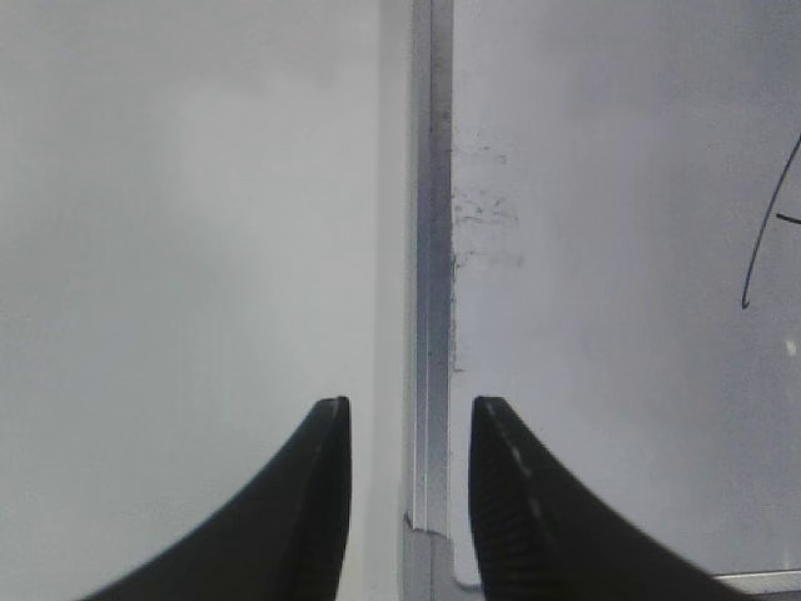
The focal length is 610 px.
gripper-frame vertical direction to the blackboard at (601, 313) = down
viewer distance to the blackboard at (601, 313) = 11.5 inches
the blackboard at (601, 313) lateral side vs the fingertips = right
